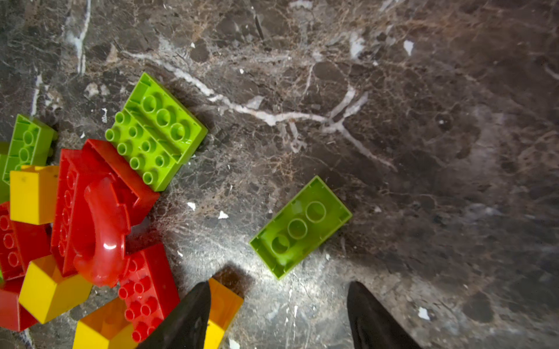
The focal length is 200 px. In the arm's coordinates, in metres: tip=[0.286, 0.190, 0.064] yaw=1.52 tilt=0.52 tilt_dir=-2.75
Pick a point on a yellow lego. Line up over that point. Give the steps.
Yellow lego: at (51, 293)
Where the gripper would land: (288, 262)
Gap right in the picture ≈ -0.191 m
Gap up in the picture ≈ -0.035 m
Picture right, in the arm's axes = (cos(yaw), sin(yaw)) = (cos(1.52), sin(1.52)) = (0.051, 0.999)
Picture up, in the arm's axes = (-sin(yaw), cos(yaw)) = (-0.999, 0.051)
Move = gap right * picture right + gap up * picture up = -0.191 * (0.051, 0.999) + (-0.035) * (-0.999, 0.051) = (0.025, -0.193) m
Target = tip + move = (0.286, 0.190) + (0.025, -0.193) = (0.311, -0.003) m
Length of the move = sqrt(0.025^2 + (-0.193)^2) = 0.195 m
Lined up before the move (within 0.02 m)? 0.195 >= 0.02, so no
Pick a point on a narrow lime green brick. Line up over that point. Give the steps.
Narrow lime green brick: at (156, 133)
Where the gripper would land: (288, 262)
Gap right in the picture ≈ -0.103 m
Gap up in the picture ≈ 0.085 m
Picture right, in the arm's axes = (cos(yaw), sin(yaw)) = (cos(1.52), sin(1.52)) = (0.051, 0.999)
Picture up, in the arm's axes = (-sin(yaw), cos(yaw)) = (-0.999, 0.051)
Move = gap right * picture right + gap up * picture up = -0.103 * (0.051, 0.999) + 0.085 * (-0.999, 0.051) = (-0.090, -0.099) m
Target = tip + move = (0.286, 0.190) + (-0.090, -0.099) = (0.196, 0.091) m
Length of the move = sqrt((-0.090)^2 + (-0.099)^2) = 0.134 m
Lined up before the move (within 0.02 m)? 0.134 >= 0.02, so no
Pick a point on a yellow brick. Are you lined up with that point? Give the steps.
Yellow brick: at (103, 331)
Where the gripper would land: (288, 262)
Gap right in the picture ≈ -0.144 m
Gap up in the picture ≈ -0.059 m
Picture right, in the arm's axes = (cos(yaw), sin(yaw)) = (cos(1.52), sin(1.52)) = (0.051, 0.999)
Picture up, in the arm's axes = (-sin(yaw), cos(yaw)) = (-0.999, 0.051)
Move = gap right * picture right + gap up * picture up = -0.144 * (0.051, 0.999) + (-0.059) * (-0.999, 0.051) = (0.052, -0.147) m
Target = tip + move = (0.286, 0.190) + (0.052, -0.147) = (0.338, 0.043) m
Length of the move = sqrt(0.052^2 + (-0.147)^2) = 0.156 m
Lined up (within 0.02 m)? 0.156 >= 0.02, so no
